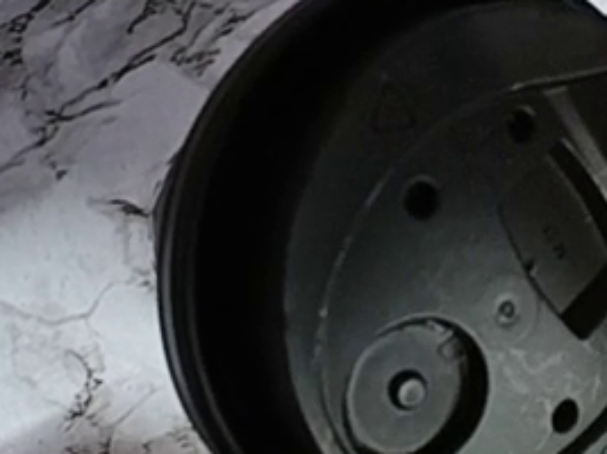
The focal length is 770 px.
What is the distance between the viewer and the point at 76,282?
0.192 meters

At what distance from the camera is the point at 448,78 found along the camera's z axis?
8.7cm

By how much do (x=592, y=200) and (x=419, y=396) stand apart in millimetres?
35

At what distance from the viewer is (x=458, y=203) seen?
0.295 feet

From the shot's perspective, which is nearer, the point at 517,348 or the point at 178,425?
the point at 517,348

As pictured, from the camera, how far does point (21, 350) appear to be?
188mm

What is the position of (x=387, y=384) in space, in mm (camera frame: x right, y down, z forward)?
(10, 19, 90)

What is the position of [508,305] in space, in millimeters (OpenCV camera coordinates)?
(26, 10, 94)

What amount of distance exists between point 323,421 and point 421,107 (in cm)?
3.7

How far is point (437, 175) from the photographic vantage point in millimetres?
88

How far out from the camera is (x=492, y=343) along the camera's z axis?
94mm

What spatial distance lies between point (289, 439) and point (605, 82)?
6.1cm

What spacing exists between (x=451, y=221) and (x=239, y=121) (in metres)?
0.028

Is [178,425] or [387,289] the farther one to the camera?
[178,425]

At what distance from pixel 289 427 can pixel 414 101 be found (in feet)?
0.131

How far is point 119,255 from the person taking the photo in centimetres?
19.5

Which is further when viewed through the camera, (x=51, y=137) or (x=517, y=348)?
(x=51, y=137)

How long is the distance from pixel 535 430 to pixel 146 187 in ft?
0.421

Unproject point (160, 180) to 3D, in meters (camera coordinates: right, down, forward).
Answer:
(-0.037, -0.012, 0.198)

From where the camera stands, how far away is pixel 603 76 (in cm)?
9.7

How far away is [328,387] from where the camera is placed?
3.37 inches
